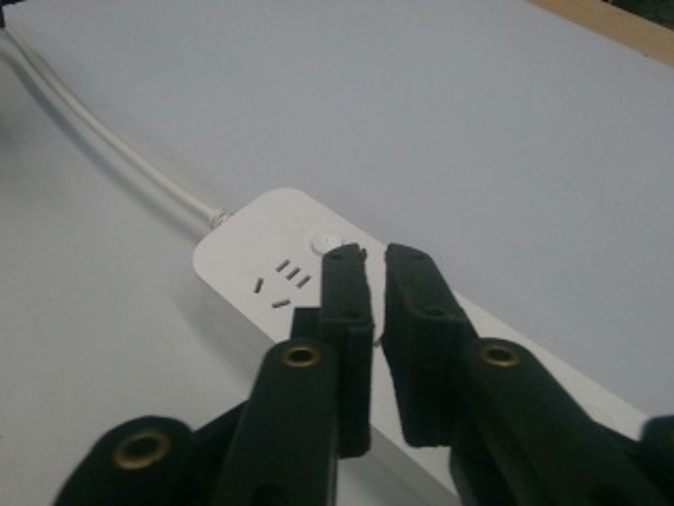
What's the range from the camera to pixel (150, 401) (cm)? Reply in plain English.
Answer: The z-distance from the camera to pixel (150, 401) is 19.7 cm.
Camera-wise, the white power strip at (268, 275) or pixel (20, 127), which is closer? Reply in plain English.
Answer: Of the white power strip at (268, 275) and pixel (20, 127), the lower depth value goes to the white power strip at (268, 275).
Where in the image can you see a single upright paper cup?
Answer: I don't see a single upright paper cup.
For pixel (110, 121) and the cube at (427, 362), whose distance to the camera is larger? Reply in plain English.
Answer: This photo doesn't show any cube.
